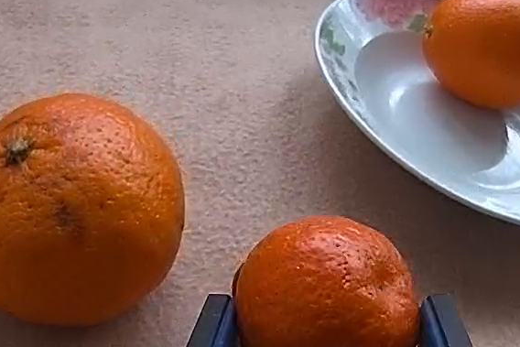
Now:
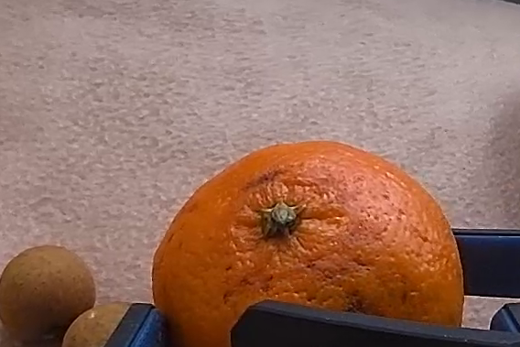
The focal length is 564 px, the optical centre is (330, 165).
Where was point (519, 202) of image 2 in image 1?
[300, 153]
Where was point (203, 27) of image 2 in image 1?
[39, 23]
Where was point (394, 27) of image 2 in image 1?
[211, 13]
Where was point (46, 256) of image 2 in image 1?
out of view
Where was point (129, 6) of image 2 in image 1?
out of view
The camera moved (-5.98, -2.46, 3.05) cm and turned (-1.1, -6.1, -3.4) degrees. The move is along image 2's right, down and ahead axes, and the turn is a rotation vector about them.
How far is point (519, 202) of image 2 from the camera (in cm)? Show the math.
In image 1: (300, 153)
Lens distortion: too large to triangulate
Depth by eye ≈ 20.9 cm
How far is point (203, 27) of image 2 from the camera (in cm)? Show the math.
In image 1: (39, 23)
Lens distortion: too large to triangulate
Depth by eye ≈ 23.0 cm
